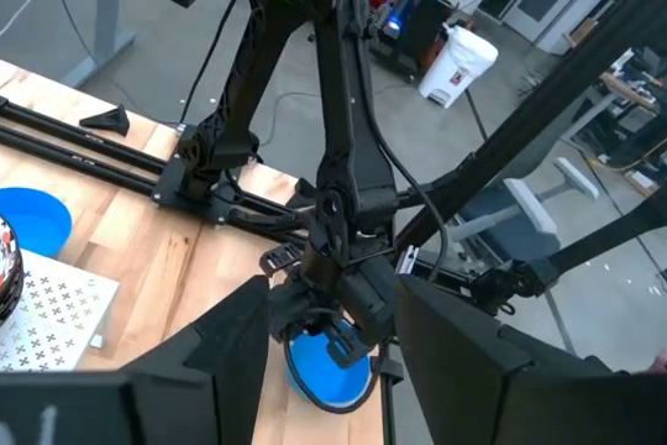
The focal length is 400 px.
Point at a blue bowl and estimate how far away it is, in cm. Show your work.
Location: (36, 211)
Endpoints: (3, 188), (64, 245)
Span in the image = sqrt((64 - 3)^2 + (245 - 188)^2) = 83 px
Actual span: about 10.8 cm
Distance = focal length * actual span / span in the image = 400 * 10.8 / 83 = 52.0 cm
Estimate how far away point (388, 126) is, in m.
3.27
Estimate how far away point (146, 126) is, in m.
0.75
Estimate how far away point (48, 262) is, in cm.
38.3
